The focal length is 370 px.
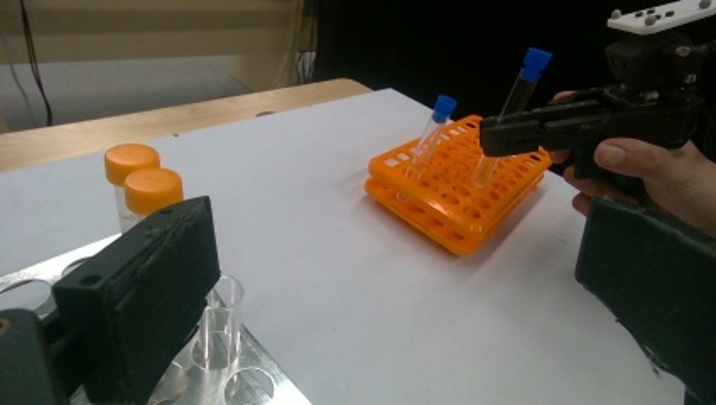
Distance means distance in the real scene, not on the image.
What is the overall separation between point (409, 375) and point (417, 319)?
4.6cm

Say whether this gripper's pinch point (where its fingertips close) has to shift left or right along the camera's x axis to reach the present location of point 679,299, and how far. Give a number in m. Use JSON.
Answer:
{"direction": "right", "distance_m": 0.050}

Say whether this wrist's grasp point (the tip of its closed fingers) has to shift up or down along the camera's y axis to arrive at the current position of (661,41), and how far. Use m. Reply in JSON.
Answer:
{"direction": "up", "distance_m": 0.105}

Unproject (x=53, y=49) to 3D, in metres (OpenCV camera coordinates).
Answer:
(-1.003, -0.504, 1.198)

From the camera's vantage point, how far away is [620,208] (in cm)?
8.0

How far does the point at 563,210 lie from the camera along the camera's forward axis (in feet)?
1.486

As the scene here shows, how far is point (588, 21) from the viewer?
35.53 inches

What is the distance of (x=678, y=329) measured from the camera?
0.067m

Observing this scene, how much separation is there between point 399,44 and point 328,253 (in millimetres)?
1222

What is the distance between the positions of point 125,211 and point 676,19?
32.6 cm

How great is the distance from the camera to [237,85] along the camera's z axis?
6.932 ft

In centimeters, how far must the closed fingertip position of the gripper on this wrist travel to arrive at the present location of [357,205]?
26.2

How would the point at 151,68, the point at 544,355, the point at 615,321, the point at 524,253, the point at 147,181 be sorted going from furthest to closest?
the point at 151,68
the point at 524,253
the point at 615,321
the point at 544,355
the point at 147,181

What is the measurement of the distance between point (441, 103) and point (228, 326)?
232mm

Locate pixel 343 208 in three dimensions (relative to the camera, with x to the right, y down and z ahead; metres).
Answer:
(-0.014, 0.006, 0.364)

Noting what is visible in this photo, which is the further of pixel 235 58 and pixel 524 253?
pixel 235 58

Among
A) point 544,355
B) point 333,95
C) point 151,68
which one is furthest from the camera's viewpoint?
point 151,68

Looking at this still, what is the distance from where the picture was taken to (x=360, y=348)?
248mm

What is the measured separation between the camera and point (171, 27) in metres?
1.405

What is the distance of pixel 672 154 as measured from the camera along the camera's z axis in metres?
0.244

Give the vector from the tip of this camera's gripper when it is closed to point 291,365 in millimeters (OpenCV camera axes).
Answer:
(-51, 100, 117)

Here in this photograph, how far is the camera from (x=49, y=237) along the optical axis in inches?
10.34

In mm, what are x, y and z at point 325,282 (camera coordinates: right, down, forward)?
(-25, 62, 286)

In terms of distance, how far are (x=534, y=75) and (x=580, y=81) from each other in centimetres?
86.4

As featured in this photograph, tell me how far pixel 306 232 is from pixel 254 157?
4.89 inches

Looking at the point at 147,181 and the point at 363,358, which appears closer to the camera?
the point at 147,181

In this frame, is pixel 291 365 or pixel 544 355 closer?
pixel 291 365
